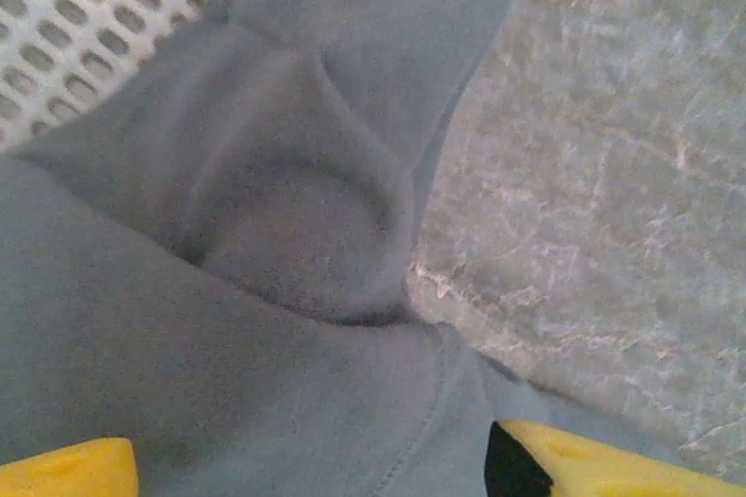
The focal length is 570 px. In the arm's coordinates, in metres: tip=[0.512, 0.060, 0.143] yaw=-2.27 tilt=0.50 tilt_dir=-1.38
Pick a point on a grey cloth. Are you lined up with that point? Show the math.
Grey cloth: at (172, 275)
Going straight down, the gripper lands at: (216, 329)
Gap right in the image ≈ -0.013 m
Gap up in the image ≈ 0.017 m
Image right, in the arm's axes = (cos(yaw), sin(yaw)) = (cos(-2.27), sin(-2.27)) = (-0.644, -0.765)
Image up, in the arm's axes = (-sin(yaw), cos(yaw)) = (0.765, -0.644)
Move = gap right × image right + gap up × image up = -0.013 × (-0.644, -0.765) + 0.017 × (0.765, -0.644) = (0.021, -0.001) m
Target = tip + move = (0.512, 0.060) + (0.021, -0.001) = (0.533, 0.059) m
Length of the move = √(0.021² + (-0.001)²) = 0.021 m
Lined up (within 0.02 m)? 0.021 ≥ 0.02, so no
